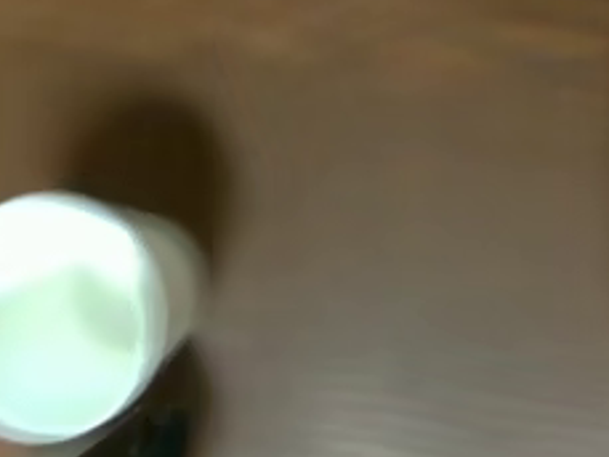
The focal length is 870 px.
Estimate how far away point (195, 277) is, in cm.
36.1
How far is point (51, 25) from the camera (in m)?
0.37
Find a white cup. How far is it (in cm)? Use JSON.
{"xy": [59, 306], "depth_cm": 34.6}
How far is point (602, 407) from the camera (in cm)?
34.3
